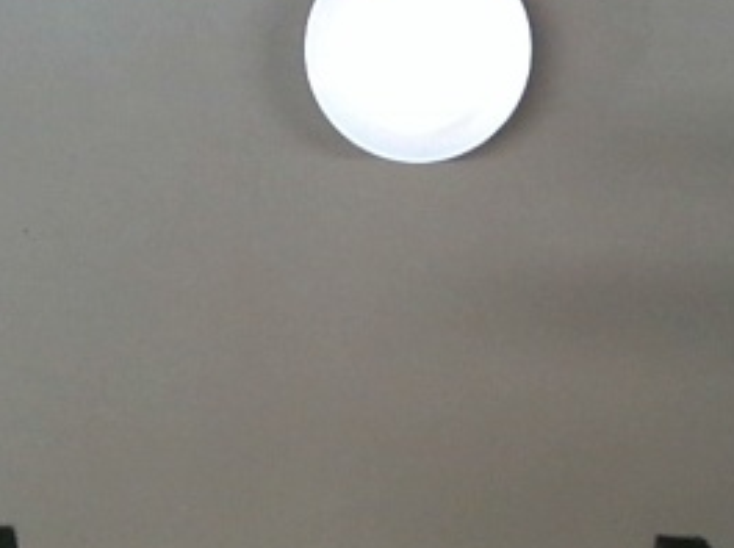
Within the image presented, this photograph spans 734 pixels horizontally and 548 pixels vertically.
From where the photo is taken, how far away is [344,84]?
1.959ft

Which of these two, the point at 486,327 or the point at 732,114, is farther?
the point at 486,327

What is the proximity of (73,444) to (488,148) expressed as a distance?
0.310 meters

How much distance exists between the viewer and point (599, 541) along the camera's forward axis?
2.176 feet

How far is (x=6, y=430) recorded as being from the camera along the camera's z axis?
670 millimetres

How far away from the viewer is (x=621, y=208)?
2.016 ft

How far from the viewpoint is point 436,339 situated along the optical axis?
0.640 m

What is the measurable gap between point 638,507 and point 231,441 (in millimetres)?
250

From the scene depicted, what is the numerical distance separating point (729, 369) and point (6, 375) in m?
0.433

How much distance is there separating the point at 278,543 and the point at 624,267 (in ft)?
0.889

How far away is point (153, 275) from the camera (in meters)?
0.641

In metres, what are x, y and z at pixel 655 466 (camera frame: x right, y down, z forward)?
(0.174, 0.115, 0.650)

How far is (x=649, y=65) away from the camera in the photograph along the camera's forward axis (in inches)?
23.39

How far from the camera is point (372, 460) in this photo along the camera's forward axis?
0.660 metres

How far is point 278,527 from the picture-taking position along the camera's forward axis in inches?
26.56

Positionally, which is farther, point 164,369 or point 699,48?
point 164,369

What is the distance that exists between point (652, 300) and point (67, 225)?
1.133ft

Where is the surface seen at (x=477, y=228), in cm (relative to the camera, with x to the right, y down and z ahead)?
(6.5, -2.7, 62.3)

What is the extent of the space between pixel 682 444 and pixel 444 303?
0.167 m

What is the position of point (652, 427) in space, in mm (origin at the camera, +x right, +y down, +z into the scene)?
(171, 91, 644)
